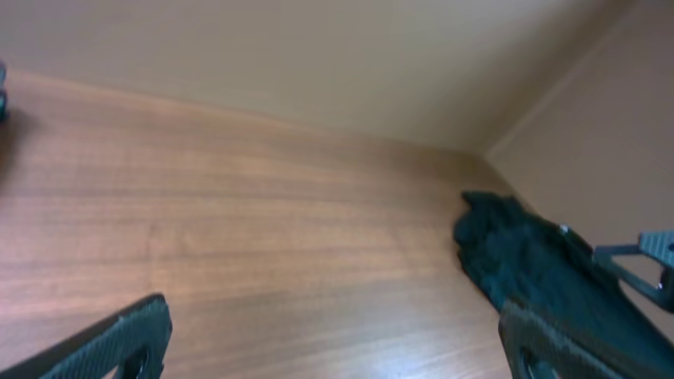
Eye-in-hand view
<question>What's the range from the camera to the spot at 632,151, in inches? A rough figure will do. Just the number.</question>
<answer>30</answer>
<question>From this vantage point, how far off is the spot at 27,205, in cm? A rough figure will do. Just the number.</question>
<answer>34</answer>
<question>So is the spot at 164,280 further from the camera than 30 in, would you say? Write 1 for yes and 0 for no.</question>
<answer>0</answer>
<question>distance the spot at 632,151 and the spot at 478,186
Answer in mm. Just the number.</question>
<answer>336</answer>
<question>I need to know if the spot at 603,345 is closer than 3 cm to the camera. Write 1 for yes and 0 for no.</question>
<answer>0</answer>
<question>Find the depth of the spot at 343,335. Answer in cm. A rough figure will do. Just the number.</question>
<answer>40</answer>
